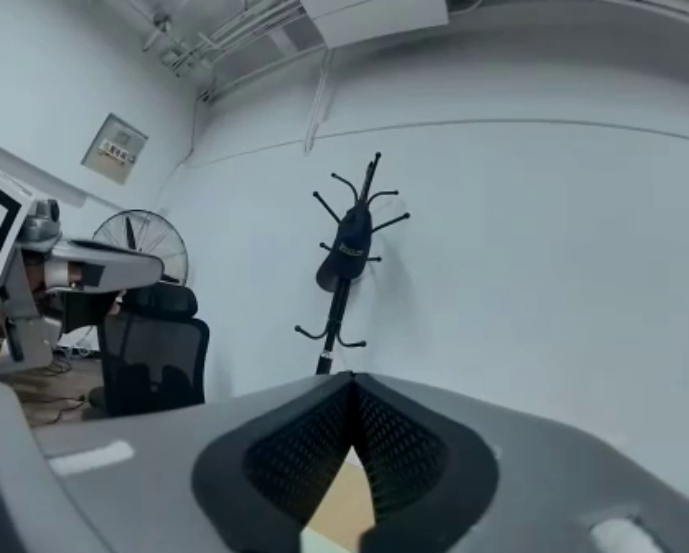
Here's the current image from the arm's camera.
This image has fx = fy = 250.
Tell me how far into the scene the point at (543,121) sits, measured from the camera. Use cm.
81.6
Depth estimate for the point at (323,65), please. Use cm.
148.0
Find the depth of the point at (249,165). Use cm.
165.2
